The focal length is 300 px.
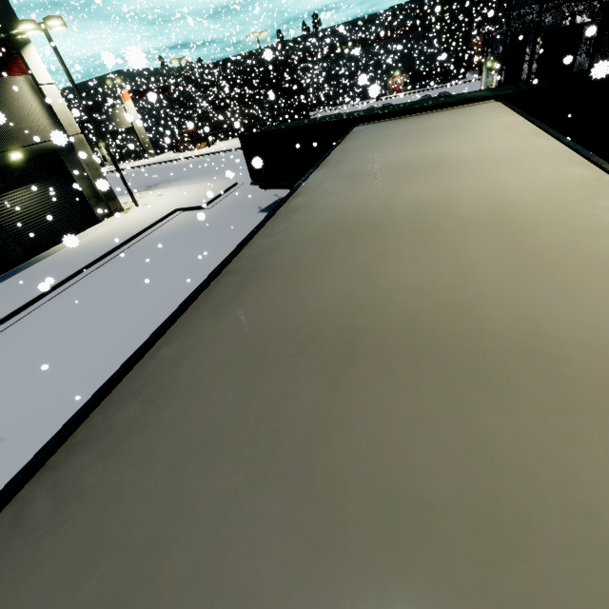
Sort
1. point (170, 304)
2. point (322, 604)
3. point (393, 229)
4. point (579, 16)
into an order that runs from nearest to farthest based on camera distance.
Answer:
point (322, 604) → point (393, 229) → point (170, 304) → point (579, 16)

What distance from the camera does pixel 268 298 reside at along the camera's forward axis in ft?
5.86

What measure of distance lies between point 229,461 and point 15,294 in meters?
16.8

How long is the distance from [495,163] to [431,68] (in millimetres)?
61151

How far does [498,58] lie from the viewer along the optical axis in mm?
24109

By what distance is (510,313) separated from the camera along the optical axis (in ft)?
4.31

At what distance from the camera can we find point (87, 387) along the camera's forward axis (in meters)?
7.59

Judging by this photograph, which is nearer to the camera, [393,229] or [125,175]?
[393,229]

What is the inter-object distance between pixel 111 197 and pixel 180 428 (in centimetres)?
2449

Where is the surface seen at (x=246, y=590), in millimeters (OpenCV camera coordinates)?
(-142, 705, 751)

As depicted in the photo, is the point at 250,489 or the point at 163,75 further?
the point at 163,75

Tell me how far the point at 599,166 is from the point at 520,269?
5.45 feet

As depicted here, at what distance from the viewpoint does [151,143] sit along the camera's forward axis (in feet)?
153

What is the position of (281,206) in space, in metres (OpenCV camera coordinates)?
(-0.24, -0.99, 3.09)

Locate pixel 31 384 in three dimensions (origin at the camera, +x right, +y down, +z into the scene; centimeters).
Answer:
(-728, 215, 813)

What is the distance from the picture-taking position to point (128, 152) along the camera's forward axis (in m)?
49.0

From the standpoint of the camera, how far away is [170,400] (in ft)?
4.27

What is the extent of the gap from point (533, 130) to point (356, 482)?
174 inches

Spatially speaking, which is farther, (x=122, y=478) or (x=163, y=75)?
(x=163, y=75)

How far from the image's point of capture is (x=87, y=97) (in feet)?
148

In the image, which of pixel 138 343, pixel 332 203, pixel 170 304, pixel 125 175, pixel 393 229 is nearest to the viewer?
pixel 393 229

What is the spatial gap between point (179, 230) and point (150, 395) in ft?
54.5

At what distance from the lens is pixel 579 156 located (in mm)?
2604
